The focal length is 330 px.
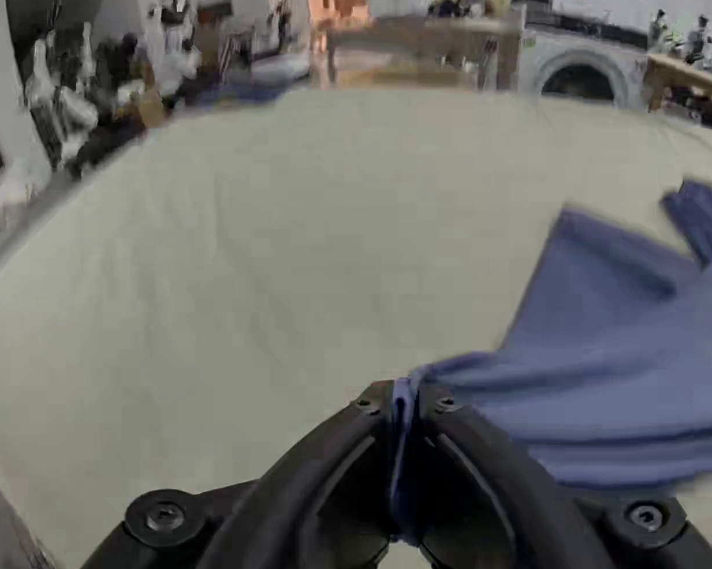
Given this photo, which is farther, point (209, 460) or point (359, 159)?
point (359, 159)

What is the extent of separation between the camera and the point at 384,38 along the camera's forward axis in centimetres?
113.9

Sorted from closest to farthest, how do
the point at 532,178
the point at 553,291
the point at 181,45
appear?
the point at 553,291 → the point at 532,178 → the point at 181,45

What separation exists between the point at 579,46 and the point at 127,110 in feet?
10.158

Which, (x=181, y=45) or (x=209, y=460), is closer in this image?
(x=209, y=460)

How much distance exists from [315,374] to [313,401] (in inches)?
0.87

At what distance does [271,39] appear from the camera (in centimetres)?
279.6

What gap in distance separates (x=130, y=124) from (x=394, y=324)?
9.362 ft

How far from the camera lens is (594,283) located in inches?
8.62

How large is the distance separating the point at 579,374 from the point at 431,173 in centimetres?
34.0

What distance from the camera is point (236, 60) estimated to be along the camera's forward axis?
342.8 cm

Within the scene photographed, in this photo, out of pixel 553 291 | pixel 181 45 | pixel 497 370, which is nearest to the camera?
pixel 497 370

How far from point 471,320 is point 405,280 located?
72 mm

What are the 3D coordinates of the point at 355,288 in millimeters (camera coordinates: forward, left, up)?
(297, 1, -4)

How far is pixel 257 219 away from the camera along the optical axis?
1.265 feet

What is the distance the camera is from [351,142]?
0.524m

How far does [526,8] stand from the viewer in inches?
32.13

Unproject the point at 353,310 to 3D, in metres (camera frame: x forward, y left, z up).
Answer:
(0.280, 0.003, -0.022)

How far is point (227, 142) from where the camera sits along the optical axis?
1.900 ft

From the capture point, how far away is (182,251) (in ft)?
1.171

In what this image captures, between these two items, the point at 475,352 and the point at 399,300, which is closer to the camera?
the point at 475,352

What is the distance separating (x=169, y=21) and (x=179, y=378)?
378.1 centimetres

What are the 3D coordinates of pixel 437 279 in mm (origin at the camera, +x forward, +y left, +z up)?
(296, -74, 4)
